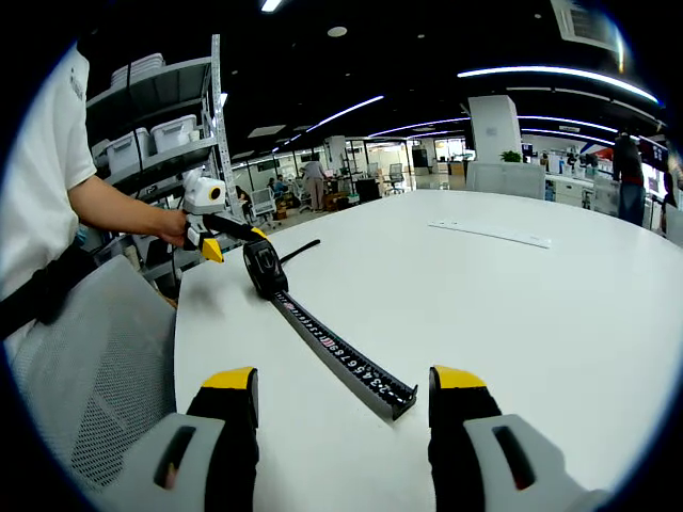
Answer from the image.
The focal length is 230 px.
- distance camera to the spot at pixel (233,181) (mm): 986
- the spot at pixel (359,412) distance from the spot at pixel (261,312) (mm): 206
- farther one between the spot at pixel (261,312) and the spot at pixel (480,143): spot at pixel (480,143)
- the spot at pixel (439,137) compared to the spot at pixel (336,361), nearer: spot at pixel (336,361)
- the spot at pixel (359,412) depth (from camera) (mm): 144
